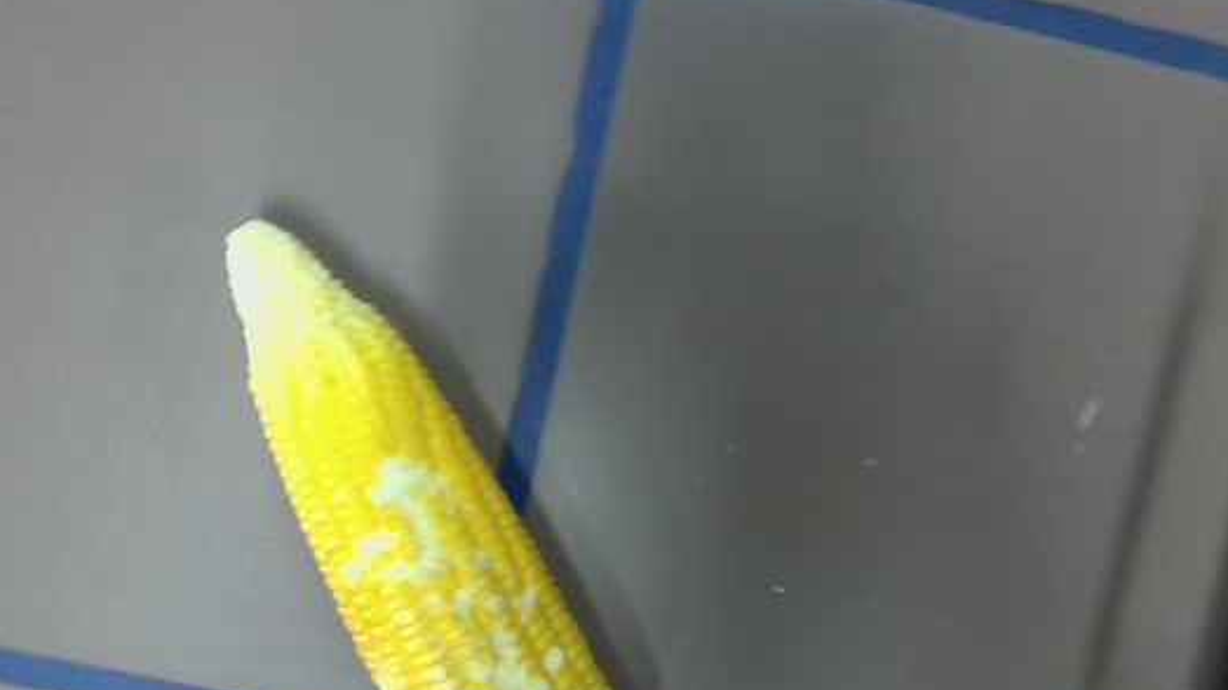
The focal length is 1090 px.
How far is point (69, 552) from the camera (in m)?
0.299
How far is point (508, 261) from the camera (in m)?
0.302
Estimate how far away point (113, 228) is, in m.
0.293
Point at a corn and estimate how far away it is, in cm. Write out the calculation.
Pixel: (459, 620)
Endpoints: (337, 602), (514, 509)
Size in pixels = √((514 - 337)² + (602 - 509)²) = 200 px
Physical size ≈ 4.8 cm
Distance = focal length · physical size / size in pixels = 1090 · 4.8 / 200 = 26.2 cm
